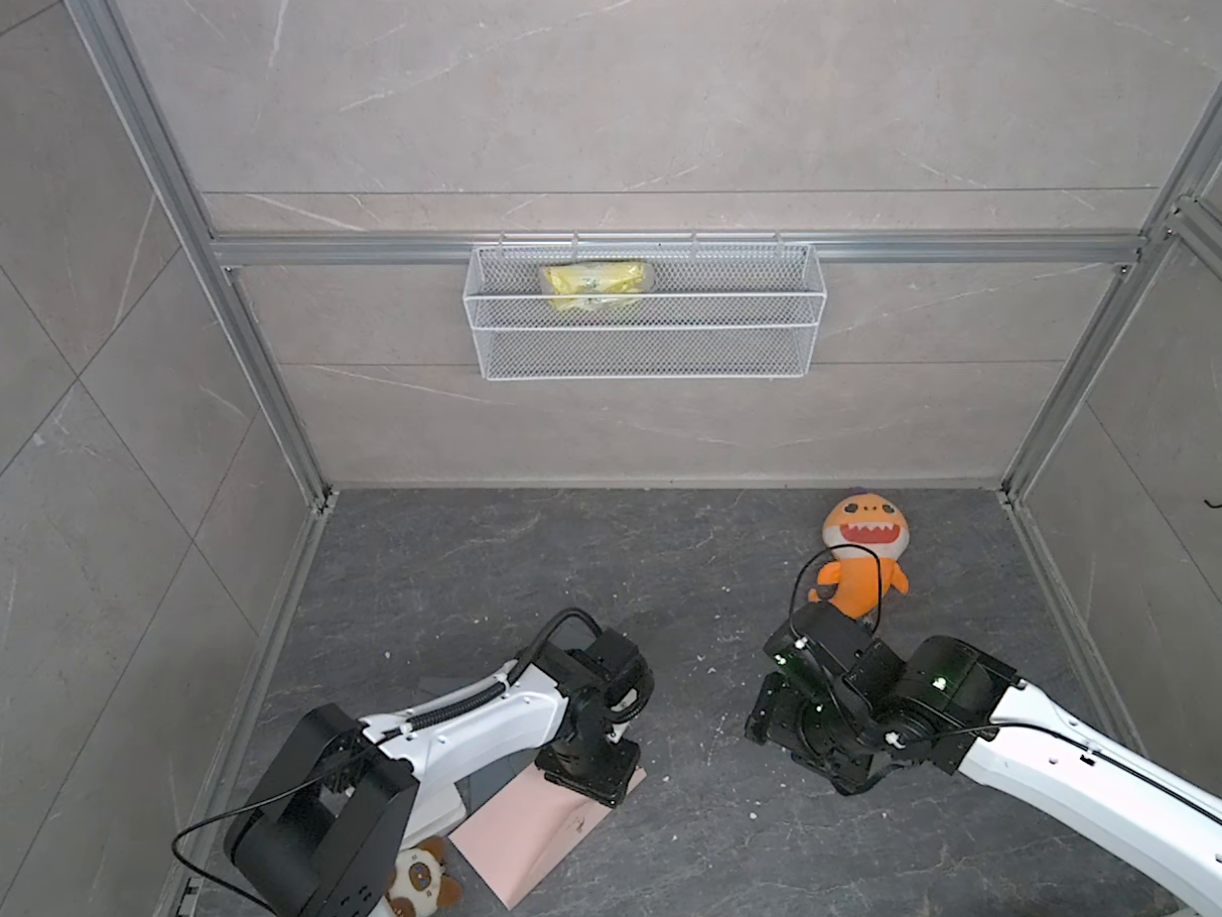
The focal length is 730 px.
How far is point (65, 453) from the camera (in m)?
0.730
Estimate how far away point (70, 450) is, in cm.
73.3
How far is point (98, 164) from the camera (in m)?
0.805
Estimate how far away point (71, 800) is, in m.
0.743
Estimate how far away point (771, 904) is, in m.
0.822
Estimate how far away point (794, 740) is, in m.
0.650
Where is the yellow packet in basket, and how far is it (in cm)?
(598, 288), 85.3 cm
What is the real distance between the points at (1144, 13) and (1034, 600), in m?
0.721
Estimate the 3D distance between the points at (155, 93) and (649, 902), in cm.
105.3
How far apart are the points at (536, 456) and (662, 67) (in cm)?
60.3
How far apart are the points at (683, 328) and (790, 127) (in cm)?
25.3
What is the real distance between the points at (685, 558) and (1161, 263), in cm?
73.2
